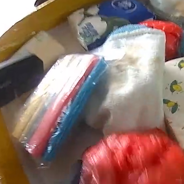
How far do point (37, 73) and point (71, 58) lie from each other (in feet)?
0.185

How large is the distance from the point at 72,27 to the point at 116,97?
0.336 ft

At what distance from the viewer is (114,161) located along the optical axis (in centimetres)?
10.0

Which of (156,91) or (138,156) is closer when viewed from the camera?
(138,156)

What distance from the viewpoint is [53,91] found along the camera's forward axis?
0.475 feet

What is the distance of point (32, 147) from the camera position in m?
0.125

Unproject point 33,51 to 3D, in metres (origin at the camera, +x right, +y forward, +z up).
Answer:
(-0.058, 0.189, 0.039)

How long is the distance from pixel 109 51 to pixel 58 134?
70 mm

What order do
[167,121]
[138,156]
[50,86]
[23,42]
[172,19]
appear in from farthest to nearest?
[23,42] → [172,19] → [50,86] → [167,121] → [138,156]

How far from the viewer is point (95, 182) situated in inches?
3.81

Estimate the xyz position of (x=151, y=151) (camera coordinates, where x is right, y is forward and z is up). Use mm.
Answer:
(30, 97, -30)

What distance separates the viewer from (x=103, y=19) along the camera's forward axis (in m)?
0.185

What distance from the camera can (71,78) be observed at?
143 mm

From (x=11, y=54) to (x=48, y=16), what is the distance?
2.17 inches

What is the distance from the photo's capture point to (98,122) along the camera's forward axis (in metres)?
0.137

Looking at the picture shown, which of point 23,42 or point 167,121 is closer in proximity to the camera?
point 167,121

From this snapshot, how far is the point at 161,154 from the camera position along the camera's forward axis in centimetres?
9.6

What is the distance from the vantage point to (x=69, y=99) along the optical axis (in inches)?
5.26

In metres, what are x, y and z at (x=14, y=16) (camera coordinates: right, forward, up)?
(-0.818, 1.881, 0.756)

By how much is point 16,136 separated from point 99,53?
0.292 ft

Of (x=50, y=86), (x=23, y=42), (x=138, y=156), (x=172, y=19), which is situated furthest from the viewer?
(x=23, y=42)

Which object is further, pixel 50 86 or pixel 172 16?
pixel 172 16
